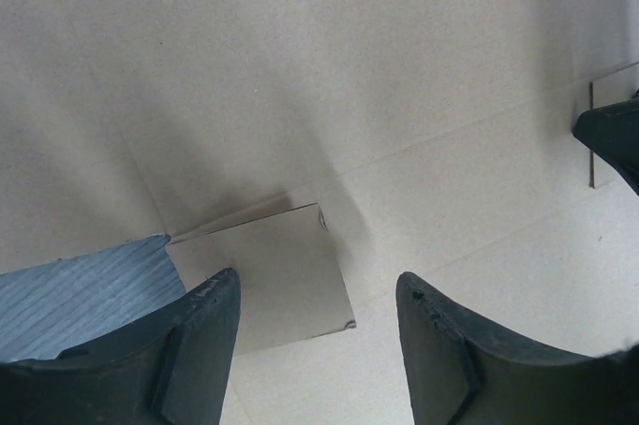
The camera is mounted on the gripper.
Input: Where does the cardboard at (614,88) sit, left or right, with respect to the gripper?
Output: right
Input: How far does the TCP still need to travel forward to reach the level of the cardboard at (614,88)?
Output: 0.089 m
